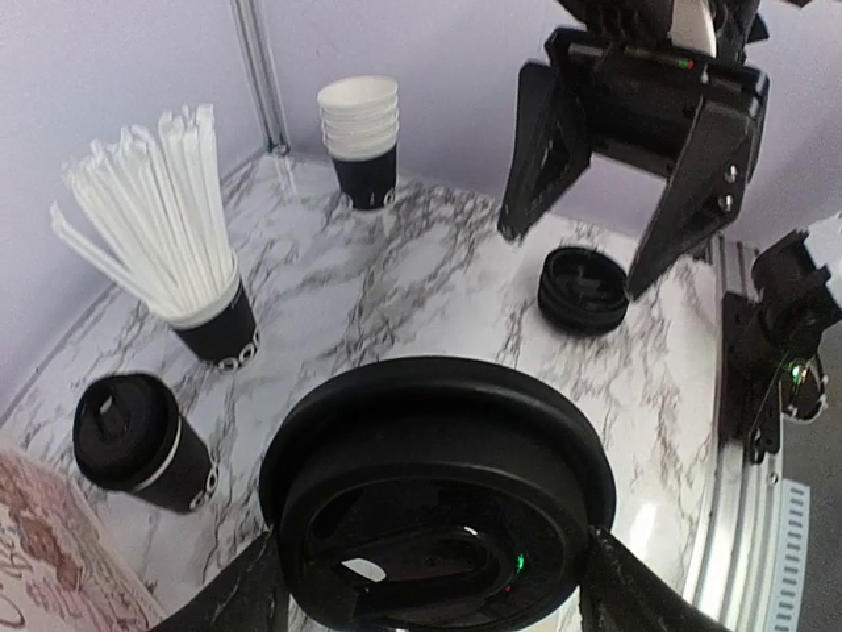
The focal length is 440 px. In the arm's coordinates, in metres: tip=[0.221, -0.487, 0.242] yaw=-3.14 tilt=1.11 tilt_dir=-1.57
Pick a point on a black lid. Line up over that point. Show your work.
Black lid: pixel (126, 414)
Spot straight below the gripper: (433, 556)
Error right in the image ≈ -0.192 m
Error up in the image ≈ 0.086 m
Image right, in the arm's axes = (cos(yaw), sin(yaw)) = (cos(-3.14), sin(-3.14)) = (-1.000, -0.002)
Image up, in the arm's axes = (-sin(yaw), cos(yaw)) = (0.002, -1.000)
Move = error right * image right + error up * image up = -0.192 * (-1.000, -0.002) + 0.086 * (0.002, -1.000) = (0.192, -0.086) m
Target = tip + move = (0.221, -0.487) + (0.192, -0.086) = (0.413, -0.573) m
Length of the move = sqrt(0.192^2 + (-0.086)^2) = 0.210 m
Lined up already (within 0.02 m)? 0.210 >= 0.02, so no
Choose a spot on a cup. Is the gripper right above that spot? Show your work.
Cup: pixel (136, 447)
Spot straight below the gripper: (433, 556)
Error right in the image ≈ -0.183 m
Error up in the image ≈ 0.068 m
Image right, in the arm's axes = (cos(yaw), sin(yaw)) = (cos(-3.14), sin(-3.14)) = (-1.000, -0.002)
Image up, in the arm's axes = (-sin(yaw), cos(yaw)) = (0.002, -1.000)
Move = error right * image right + error up * image up = -0.183 * (-1.000, -0.002) + 0.068 * (0.002, -1.000) = (0.183, -0.068) m
Target = tip + move = (0.221, -0.487) + (0.183, -0.068) = (0.404, -0.555) m
Length of the move = sqrt(0.183^2 + (-0.068)^2) = 0.195 m
Lined up (within 0.02 m)? 0.195 >= 0.02, so no
